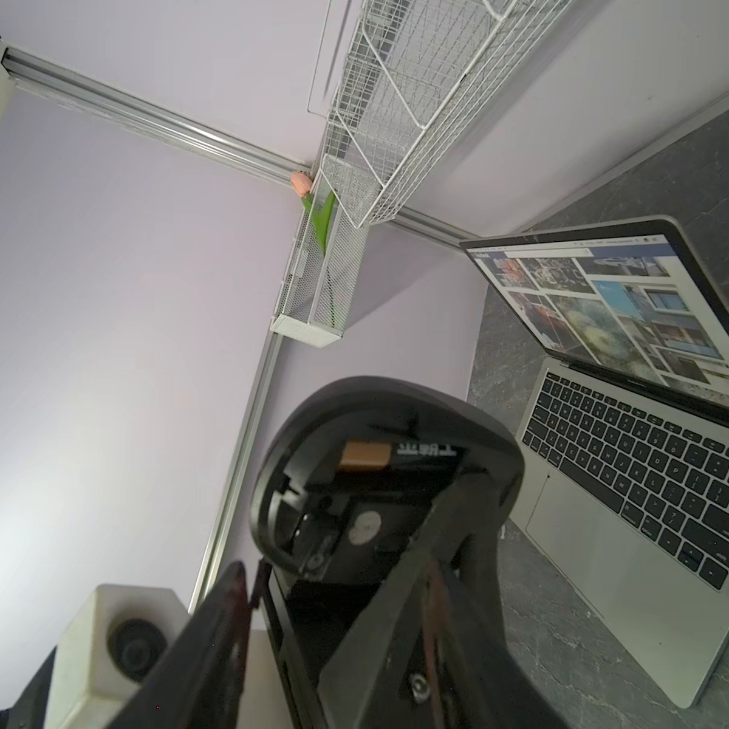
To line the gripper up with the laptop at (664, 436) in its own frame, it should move 32 centimetres right and 15 centimetres down.
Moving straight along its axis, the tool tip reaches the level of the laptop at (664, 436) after 26 centimetres.
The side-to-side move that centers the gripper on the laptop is 32 centimetres right.
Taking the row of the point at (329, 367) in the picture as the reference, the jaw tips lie below it.
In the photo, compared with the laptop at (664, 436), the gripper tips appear lower.
